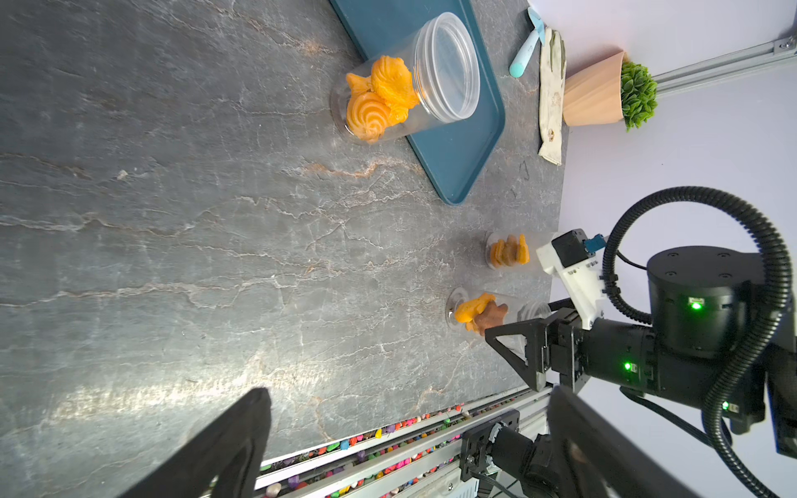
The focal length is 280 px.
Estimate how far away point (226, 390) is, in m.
0.214
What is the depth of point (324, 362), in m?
0.271
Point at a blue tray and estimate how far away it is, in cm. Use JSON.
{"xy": [452, 147], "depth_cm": 38.5}
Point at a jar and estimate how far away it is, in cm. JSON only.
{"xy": [411, 90], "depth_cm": 20.9}
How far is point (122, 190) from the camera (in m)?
0.171
